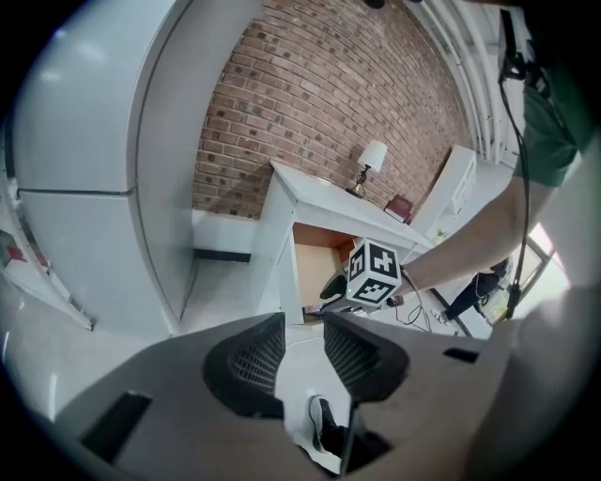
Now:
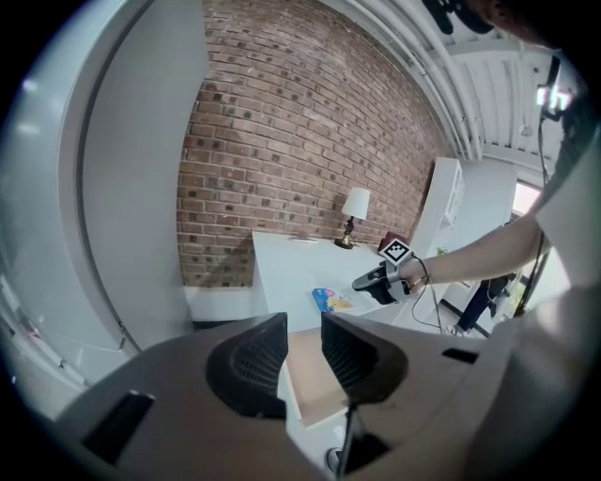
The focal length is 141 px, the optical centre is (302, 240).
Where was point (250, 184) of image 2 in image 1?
[277, 114]
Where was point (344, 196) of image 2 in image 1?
[361, 149]
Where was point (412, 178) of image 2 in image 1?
[427, 156]
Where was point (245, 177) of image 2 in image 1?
[274, 106]
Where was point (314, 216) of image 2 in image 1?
[330, 160]
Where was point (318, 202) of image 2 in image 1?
[337, 147]
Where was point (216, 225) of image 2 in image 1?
[237, 148]
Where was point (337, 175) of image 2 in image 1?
[359, 127]
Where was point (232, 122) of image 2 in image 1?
[271, 58]
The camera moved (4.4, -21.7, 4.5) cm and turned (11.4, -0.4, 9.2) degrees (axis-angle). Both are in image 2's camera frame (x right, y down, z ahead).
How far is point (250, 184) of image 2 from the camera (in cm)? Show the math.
In image 1: (277, 114)
Lens distortion: too large to triangulate
Depth: about 65.5 cm
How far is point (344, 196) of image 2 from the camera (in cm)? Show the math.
In image 1: (361, 149)
Lens distortion: too large to triangulate
Depth: about 90.5 cm
